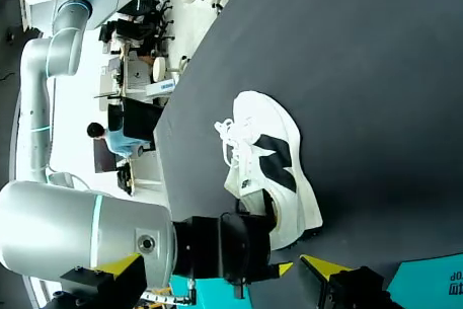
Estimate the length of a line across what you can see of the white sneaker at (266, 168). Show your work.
Real size ≈ 12.7 cm
Endpoints: (225, 179), (299, 160)
Size in pixels = √((299 - 225)² + (179 - 160)²) = 76 px
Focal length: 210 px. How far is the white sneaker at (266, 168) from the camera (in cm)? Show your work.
Depth = focal length · real size / size in pixels = 210 · 12.7 / 76 = 35.1 cm
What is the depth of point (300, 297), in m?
0.373
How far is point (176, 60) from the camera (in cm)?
277.7
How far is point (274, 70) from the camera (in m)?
0.363
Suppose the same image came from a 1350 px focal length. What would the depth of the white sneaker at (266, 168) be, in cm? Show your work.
Depth = focal length · real size / size in pixels = 1350 · 12.7 / 76 = 225.6 cm
